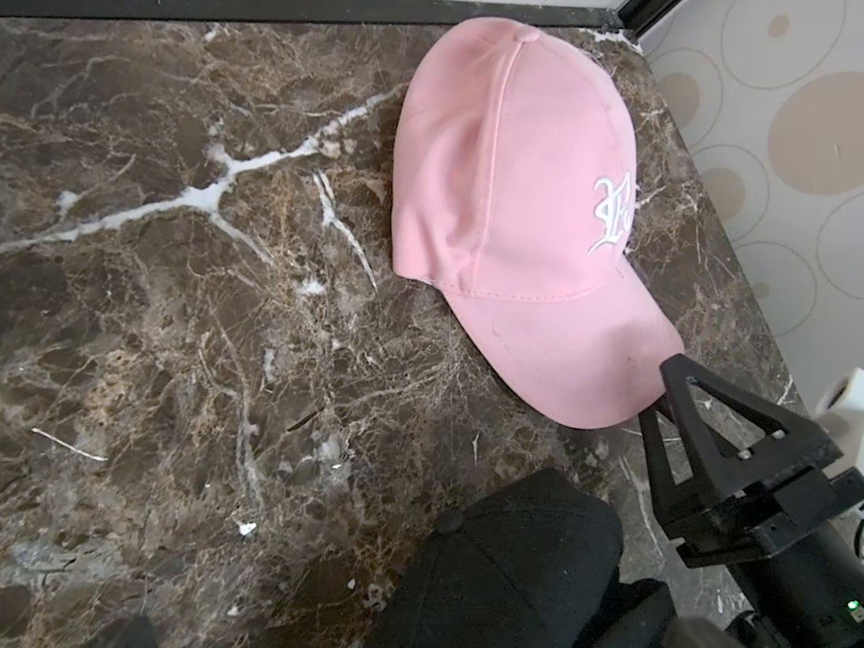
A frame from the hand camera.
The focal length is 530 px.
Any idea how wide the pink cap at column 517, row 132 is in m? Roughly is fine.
0.14 meters
